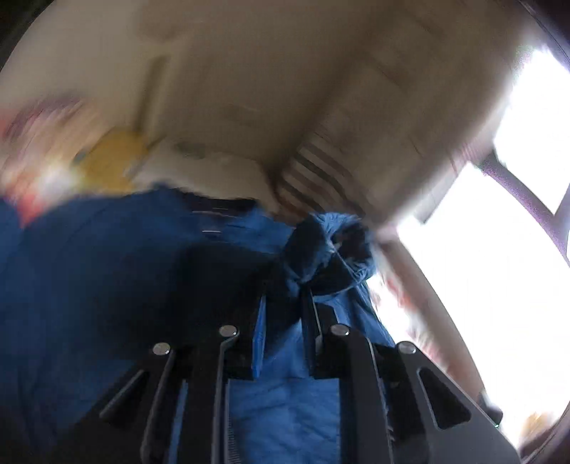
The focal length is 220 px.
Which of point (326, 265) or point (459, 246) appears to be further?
point (459, 246)

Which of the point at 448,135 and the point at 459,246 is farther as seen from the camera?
the point at 459,246

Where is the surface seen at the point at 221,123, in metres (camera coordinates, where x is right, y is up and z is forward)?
(-0.280, 0.500, 0.862)

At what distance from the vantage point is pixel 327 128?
30.33 inches

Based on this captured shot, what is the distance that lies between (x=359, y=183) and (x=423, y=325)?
1.630 feet

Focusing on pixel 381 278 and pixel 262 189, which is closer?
pixel 381 278

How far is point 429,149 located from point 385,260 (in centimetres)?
32.3

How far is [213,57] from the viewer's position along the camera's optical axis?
644 millimetres

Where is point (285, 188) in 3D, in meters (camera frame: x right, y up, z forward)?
(0.004, 0.193, 0.886)

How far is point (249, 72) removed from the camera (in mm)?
740

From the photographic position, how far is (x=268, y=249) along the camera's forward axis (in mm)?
290

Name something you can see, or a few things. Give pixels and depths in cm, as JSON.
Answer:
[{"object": "jacket", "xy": [320, 246], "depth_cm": 10.6}]

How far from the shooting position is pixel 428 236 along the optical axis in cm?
86.8

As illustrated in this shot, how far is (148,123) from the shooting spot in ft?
2.373

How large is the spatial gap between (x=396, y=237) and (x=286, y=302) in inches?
21.40

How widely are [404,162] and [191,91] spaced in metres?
0.849

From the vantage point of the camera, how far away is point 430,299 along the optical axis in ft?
1.474

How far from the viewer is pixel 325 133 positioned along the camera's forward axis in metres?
0.780
